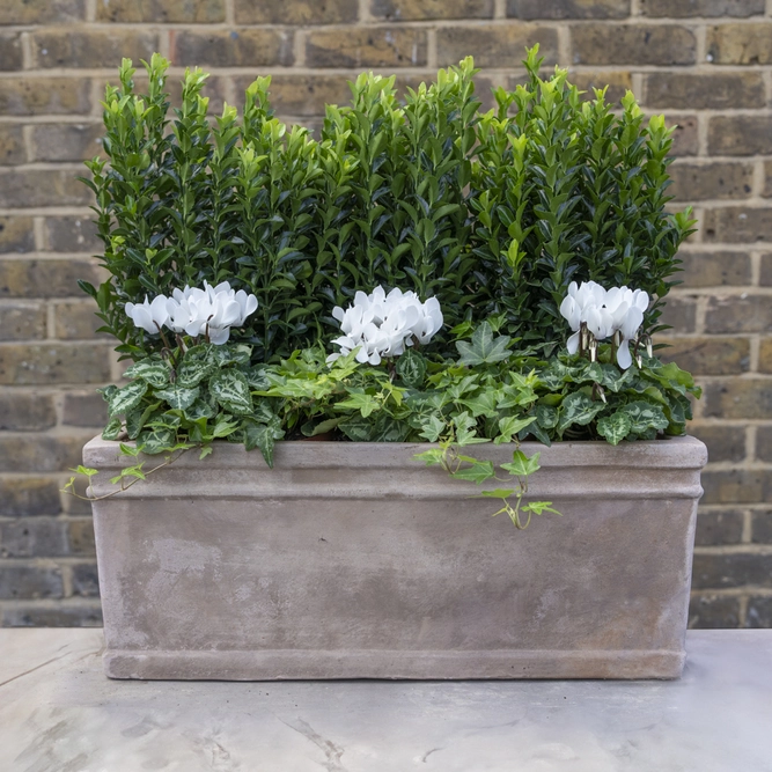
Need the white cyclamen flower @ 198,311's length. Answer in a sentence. At its longest, the white cyclamen flower @ 198,311 measures roughly 0.14 m.
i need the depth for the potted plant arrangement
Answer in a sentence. In this image, the depth of the potted plant arrangement is roughly 1.17 m.
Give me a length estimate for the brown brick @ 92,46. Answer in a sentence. End to end, the brown brick @ 92,46 spans about 0.18 m.
